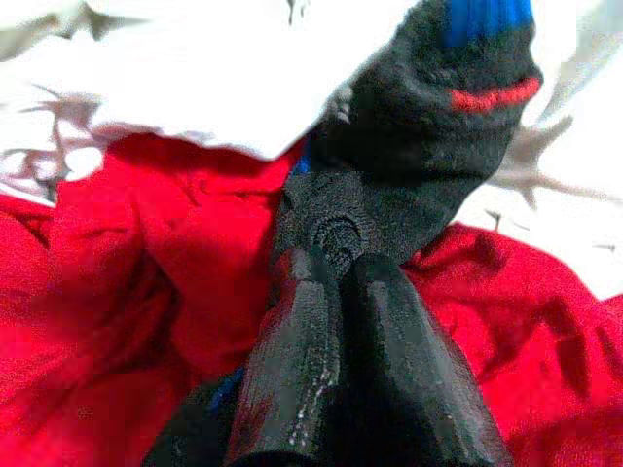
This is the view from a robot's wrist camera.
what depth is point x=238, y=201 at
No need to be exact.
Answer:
about 5 inches
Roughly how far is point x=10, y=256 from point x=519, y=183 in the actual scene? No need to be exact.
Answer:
about 7 inches
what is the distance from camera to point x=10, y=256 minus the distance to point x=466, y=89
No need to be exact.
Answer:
about 2 inches
